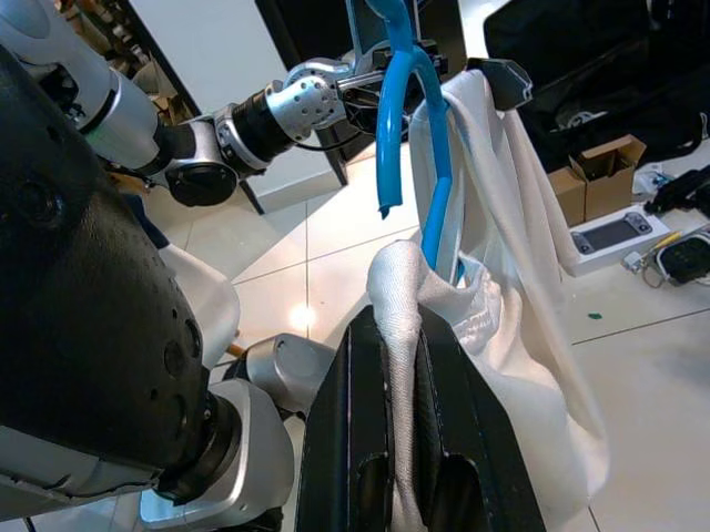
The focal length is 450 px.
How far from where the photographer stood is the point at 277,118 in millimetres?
400

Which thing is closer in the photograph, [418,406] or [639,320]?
[418,406]

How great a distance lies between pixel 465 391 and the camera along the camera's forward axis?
72 mm

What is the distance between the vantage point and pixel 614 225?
1.09 meters

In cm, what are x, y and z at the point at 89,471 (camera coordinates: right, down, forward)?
(-12.7, 10.2, 21.7)

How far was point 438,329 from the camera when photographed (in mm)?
84

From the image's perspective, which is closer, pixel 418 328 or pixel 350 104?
pixel 418 328

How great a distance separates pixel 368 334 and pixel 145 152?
357 mm

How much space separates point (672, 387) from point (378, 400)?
105.4 centimetres

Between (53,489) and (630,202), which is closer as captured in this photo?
(53,489)

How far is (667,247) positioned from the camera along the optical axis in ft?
3.31

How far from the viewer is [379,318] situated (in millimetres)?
86

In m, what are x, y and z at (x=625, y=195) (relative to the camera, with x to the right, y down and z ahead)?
(0.659, -0.157, 1.084)

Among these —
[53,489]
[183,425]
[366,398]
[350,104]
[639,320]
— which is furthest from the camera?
[639,320]

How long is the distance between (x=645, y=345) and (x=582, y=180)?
0.39 meters

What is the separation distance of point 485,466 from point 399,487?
16 millimetres

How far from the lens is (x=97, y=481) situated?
226mm

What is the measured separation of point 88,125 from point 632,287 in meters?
1.10

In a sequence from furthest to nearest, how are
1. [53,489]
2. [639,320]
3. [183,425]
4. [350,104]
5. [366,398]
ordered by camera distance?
1. [639,320]
2. [350,104]
3. [183,425]
4. [53,489]
5. [366,398]

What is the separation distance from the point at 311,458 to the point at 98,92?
0.34 m

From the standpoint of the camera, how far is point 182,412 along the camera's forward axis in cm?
28.6

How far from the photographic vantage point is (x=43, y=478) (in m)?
0.20

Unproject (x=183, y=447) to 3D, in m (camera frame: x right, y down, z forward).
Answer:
(-0.109, 0.121, 0.291)
